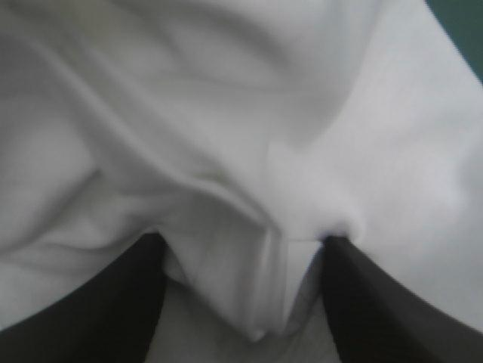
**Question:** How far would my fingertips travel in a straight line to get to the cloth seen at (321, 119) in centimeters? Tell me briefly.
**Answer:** Distance from the fingertips to the cloth seen at (321, 119): 5.2cm.

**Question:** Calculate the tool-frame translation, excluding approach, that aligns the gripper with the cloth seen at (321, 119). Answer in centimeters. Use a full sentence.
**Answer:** Shift 2.4cm to the right and 4.5cm up.

